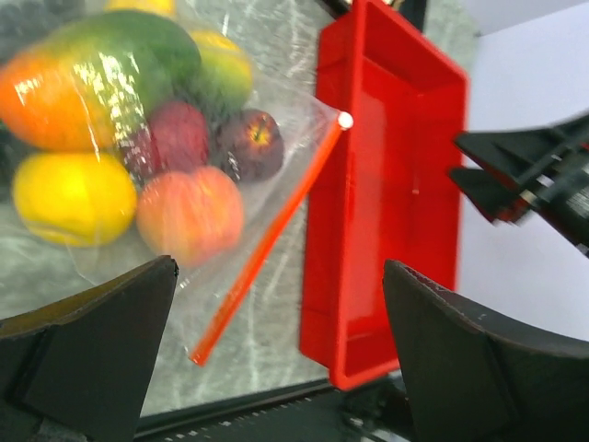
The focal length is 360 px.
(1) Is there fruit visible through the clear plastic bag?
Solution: Yes, there is.
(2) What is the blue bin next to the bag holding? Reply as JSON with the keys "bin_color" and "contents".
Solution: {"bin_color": "red, not blue", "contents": "nothing visible"}
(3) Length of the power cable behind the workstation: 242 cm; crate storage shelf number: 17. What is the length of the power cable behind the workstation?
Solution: 242 cm
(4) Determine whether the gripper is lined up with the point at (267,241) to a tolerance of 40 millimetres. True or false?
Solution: False.
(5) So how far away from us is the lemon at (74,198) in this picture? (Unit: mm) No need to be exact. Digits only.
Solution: 212
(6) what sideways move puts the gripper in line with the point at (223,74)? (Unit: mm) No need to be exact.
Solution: left: 49
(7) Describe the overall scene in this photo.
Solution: A clear plastic bag of colorful fruit, with an orange strip along one edge, lies on a mottled gray surface. Beside it is an empty red bin, with a plain pale surface farther right. Dark gripper fingers reach in from the bottom corners, and another black gripper-like device is visible at the right.
